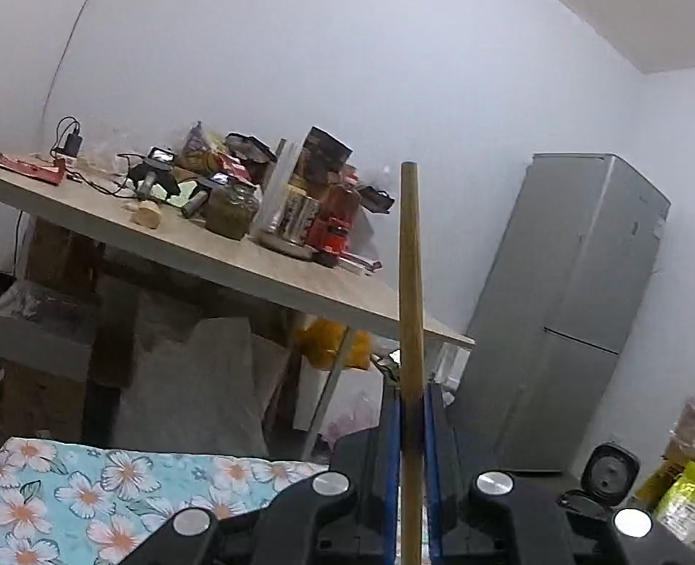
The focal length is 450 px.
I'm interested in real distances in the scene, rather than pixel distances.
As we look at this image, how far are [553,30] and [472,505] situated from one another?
9.843ft

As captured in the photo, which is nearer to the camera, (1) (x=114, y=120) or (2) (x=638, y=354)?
(1) (x=114, y=120)

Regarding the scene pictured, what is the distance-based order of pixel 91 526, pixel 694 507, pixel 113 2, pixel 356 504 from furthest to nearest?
pixel 113 2 > pixel 694 507 > pixel 91 526 > pixel 356 504

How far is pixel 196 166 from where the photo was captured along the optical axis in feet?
5.220

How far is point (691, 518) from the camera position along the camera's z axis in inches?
42.31

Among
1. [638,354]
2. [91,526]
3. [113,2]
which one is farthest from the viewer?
[638,354]

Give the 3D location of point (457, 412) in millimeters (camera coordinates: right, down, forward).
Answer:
(579, 698, 2273)

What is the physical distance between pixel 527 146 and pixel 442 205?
0.660 meters

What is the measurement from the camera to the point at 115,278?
5.337 ft

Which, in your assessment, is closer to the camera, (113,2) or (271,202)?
(271,202)

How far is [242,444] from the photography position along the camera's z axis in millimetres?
1370

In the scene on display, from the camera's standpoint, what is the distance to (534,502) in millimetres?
69

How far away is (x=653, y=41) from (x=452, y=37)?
1468mm

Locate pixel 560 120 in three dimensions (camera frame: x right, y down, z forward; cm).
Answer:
(127.7, -101.3, 238.4)

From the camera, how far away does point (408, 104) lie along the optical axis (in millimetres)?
2146

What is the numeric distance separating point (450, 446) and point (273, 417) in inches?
62.77

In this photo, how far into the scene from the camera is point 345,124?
2.094m

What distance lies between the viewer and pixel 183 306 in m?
1.499

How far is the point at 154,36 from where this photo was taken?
1.776 meters

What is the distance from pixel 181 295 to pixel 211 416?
585 mm

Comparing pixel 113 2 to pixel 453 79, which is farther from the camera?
pixel 453 79

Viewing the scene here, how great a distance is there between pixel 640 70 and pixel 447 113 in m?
1.757

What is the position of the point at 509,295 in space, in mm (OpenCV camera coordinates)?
(842, 65, 2217)
